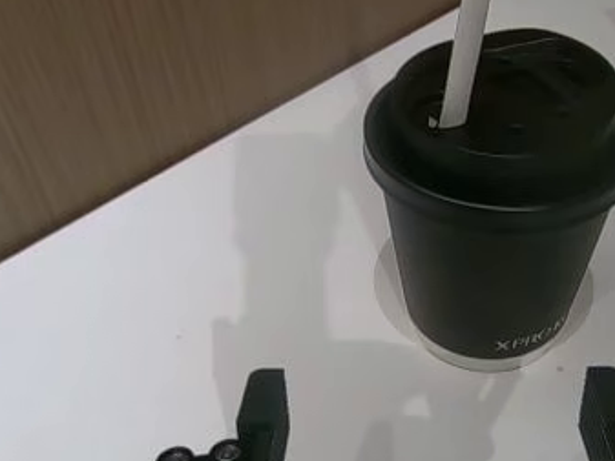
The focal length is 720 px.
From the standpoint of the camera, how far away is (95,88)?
1.140 feet

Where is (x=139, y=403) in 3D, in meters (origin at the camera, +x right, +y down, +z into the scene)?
(-0.062, 0.065, 0.283)

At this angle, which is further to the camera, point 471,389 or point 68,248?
point 68,248

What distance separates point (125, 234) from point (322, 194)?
3.76 inches

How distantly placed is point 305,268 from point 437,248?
0.121 m

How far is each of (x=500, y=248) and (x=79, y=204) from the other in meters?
0.239

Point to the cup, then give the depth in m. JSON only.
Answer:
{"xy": [504, 232], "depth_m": 0.194}

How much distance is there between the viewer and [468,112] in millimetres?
203

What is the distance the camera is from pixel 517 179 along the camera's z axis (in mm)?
187

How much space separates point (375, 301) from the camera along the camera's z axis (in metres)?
0.306

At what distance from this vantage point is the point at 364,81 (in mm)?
438

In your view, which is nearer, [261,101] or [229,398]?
[229,398]

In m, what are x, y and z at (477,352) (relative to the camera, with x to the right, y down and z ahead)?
(0.062, 0.045, 0.259)

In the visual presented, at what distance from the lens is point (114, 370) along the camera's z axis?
29.6 cm

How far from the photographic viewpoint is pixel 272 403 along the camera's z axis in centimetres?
16.3

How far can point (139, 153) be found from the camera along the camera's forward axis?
38.2 cm

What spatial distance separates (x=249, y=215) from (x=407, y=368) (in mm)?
122

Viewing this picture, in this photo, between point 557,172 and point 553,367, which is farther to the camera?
point 553,367
